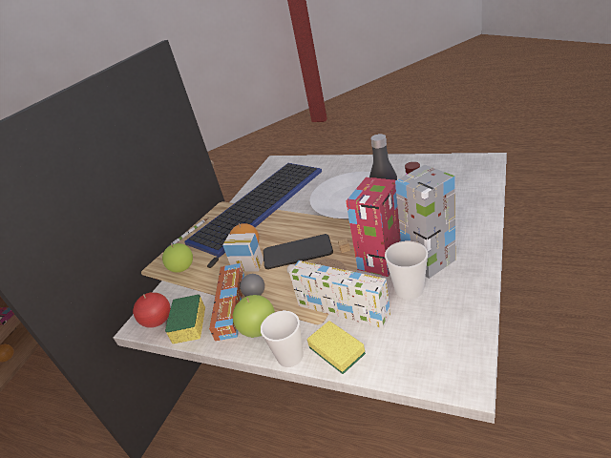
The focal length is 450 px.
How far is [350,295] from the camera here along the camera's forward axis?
2.599 feet

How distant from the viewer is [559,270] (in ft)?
5.473

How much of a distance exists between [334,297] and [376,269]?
0.141 metres

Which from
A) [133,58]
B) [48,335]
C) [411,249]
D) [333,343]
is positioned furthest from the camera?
[133,58]

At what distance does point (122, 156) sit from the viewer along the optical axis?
1.252m

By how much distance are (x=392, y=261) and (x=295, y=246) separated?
0.266 metres

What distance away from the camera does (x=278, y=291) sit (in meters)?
0.941

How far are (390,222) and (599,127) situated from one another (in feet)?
7.261

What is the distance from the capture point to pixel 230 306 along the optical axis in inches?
34.53

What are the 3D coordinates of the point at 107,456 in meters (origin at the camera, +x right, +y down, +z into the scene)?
(-0.624, 0.717, 1.409)

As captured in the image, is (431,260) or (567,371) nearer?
(431,260)

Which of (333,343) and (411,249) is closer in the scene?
(333,343)

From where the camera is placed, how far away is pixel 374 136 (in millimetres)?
919

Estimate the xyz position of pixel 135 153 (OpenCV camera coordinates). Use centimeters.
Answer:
(-49.2, -21.9, 129.3)

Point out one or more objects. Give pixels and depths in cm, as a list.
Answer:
- cup [409, 276]: 80.6 cm
- phone [297, 251]: 102.7 cm
- box [342, 293]: 80.1 cm
- sponge [336, 346]: 76.0 cm

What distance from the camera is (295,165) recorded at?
4.488ft

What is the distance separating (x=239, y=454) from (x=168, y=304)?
0.661 metres

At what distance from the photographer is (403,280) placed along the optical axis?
81.6 cm
